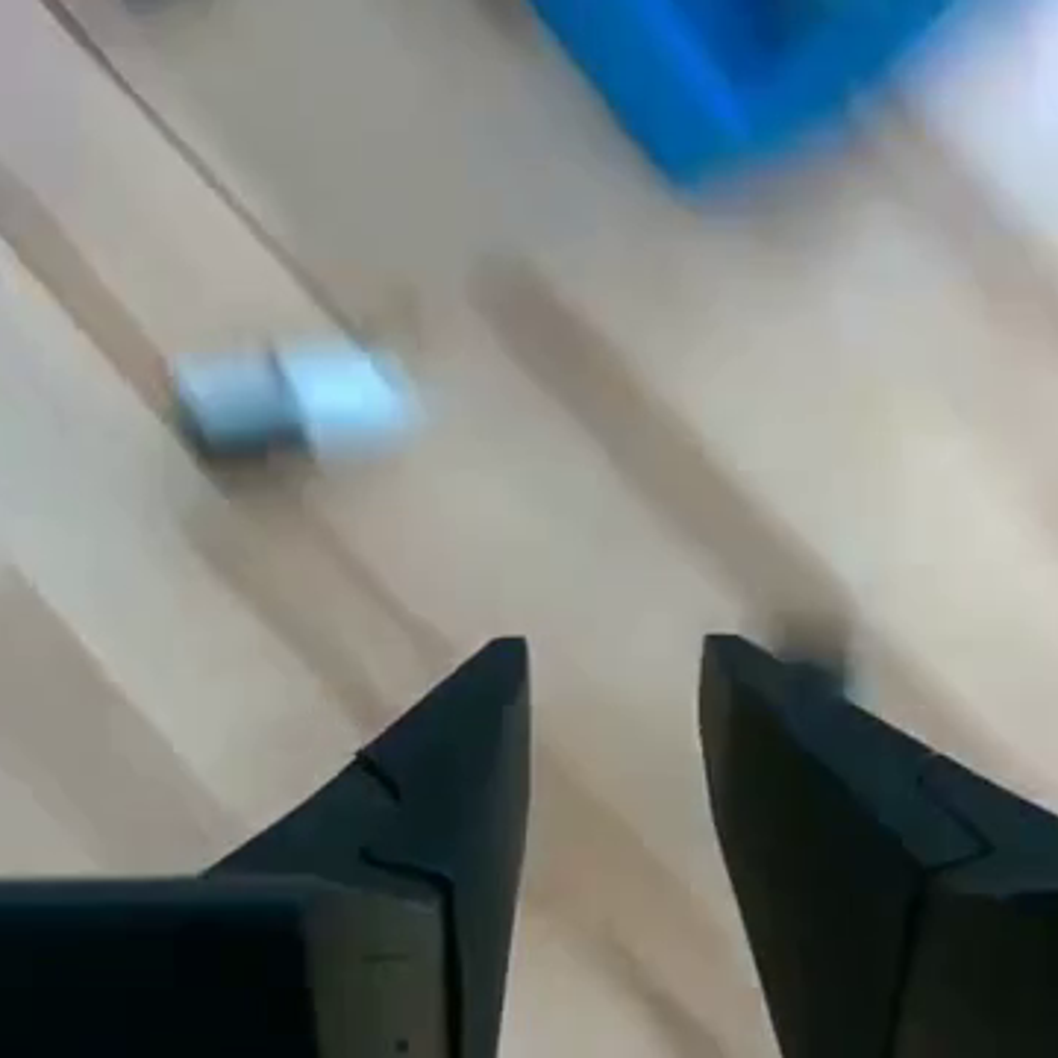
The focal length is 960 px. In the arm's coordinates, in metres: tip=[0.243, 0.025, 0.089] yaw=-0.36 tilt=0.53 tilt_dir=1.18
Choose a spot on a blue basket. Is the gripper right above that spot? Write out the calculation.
Blue basket: at (721, 74)
Going straight down, the gripper lands at: (587, 690)
Error right in the picture ≈ 0.023 m
Error up in the picture ≈ 0.114 m
Picture right, in the arm's axes = (cos(yaw), sin(yaw)) = (cos(-0.36), sin(-0.36)) = (0.936, -0.352)
Picture up, in the arm's axes = (-sin(yaw), cos(yaw)) = (0.352, 0.936)
Move = error right × picture right + error up × picture up = 0.023 × (0.936, -0.352) + 0.114 × (0.352, 0.936) = (0.062, 0.099) m
Target = tip + move = (0.243, 0.025) + (0.062, 0.099) = (0.305, 0.124) m
Distance to move = √(0.062² + 0.099²) = 0.117 m
Lined up (within 0.02 m)? 0.117 ≥ 0.02, so no
